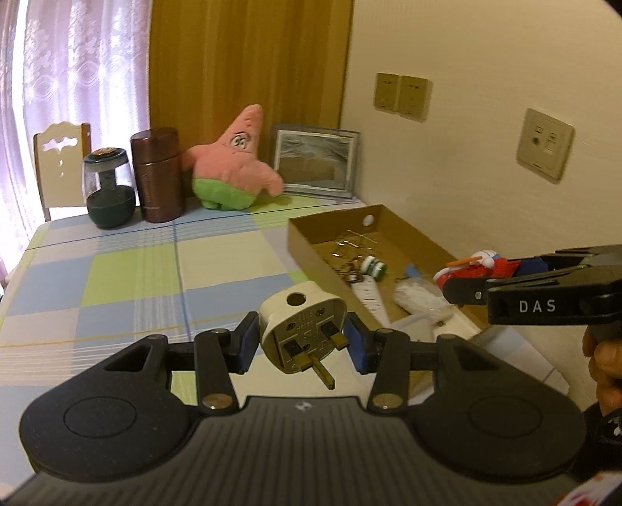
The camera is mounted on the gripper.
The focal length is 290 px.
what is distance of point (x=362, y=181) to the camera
Around 73.2 centimeters
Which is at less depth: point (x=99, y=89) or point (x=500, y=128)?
Point (x=500, y=128)
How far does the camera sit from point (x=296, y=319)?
Around 13.2 centimeters
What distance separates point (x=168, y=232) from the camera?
Around 55.3 centimeters
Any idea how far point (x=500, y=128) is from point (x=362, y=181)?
Around 40.9 centimeters
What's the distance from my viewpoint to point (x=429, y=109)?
Around 48.5 centimeters
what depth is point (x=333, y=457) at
Around 4.4 centimeters
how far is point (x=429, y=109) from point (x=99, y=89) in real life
Around 146.1 centimeters
